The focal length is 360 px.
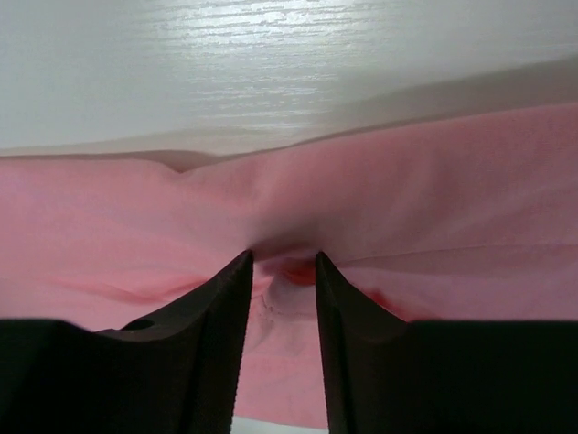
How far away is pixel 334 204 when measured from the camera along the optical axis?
133mm

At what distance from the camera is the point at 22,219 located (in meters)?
0.20

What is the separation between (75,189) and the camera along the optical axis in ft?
0.56

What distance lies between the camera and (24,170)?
180 mm

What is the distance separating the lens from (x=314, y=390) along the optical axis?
214 millimetres

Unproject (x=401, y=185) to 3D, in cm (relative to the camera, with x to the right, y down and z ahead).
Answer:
(3.9, -1.1, 12.3)

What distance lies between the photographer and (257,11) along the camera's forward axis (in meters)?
0.12

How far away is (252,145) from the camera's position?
14.4cm

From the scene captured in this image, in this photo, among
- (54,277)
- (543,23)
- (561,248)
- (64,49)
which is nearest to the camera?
(543,23)

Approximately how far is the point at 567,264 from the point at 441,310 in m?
0.05

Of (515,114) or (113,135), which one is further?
(113,135)

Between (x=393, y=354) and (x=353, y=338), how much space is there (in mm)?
23

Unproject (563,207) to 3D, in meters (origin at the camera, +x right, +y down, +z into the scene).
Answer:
(0.092, -0.003, 0.116)

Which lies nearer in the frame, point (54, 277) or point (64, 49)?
point (64, 49)

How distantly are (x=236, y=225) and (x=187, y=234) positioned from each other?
0.095 feet

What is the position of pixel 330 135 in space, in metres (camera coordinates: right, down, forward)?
(0.015, -0.030, 0.132)

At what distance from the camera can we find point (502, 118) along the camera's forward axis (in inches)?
4.25

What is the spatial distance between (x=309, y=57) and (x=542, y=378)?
0.11 metres

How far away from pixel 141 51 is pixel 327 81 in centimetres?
7.4

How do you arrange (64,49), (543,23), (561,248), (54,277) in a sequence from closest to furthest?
(543,23) < (561,248) < (64,49) < (54,277)

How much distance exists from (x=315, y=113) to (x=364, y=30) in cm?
3.2

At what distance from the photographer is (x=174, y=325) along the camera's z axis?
7.7cm
